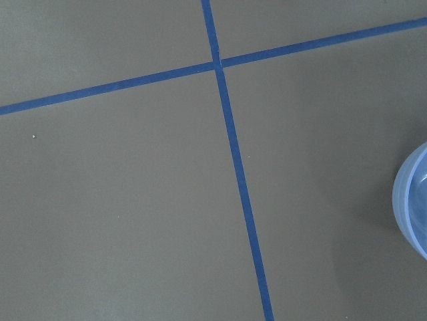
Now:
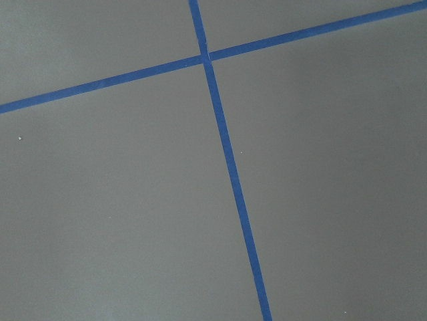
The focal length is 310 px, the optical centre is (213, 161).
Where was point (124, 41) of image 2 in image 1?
[139, 45]
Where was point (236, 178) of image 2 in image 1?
[243, 182]
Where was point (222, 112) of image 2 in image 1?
[232, 117]
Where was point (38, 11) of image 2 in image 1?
[57, 14]
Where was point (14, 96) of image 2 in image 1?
[29, 95]
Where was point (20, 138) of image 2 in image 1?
[34, 136]
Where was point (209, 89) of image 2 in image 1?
[220, 95]
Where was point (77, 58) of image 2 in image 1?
[92, 61]
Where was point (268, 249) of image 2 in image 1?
[273, 252]
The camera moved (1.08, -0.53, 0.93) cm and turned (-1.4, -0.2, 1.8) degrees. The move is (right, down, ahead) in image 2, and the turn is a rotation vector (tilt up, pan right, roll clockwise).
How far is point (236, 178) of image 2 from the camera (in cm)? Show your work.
In image 1: (243, 182)
Lens distortion: small
With the camera's turn undone = (243, 182) rotated by (1.4, 0.2, -1.8) degrees = (245, 173)
Shift in x = 245 - 236 = 9 px, too small to triangulate
Estimated depth ~ 35.7 cm
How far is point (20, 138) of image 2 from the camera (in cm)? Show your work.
In image 1: (34, 136)
Lens distortion: small
With the camera's turn undone = (34, 136) rotated by (1.4, 0.2, -1.8) degrees = (34, 134)
Shift in x = 34 - 20 = 14 px
Pixels from centre = 34 - 213 = -179 px
Depth = (focal length * move right - pixels from centre * move ahead) / shift = (310 * 1.08 - (-179) * 0.93) / 14 = (334.8 - (-166.47)) / 14 = 501.27 / 14 = 35.8 cm
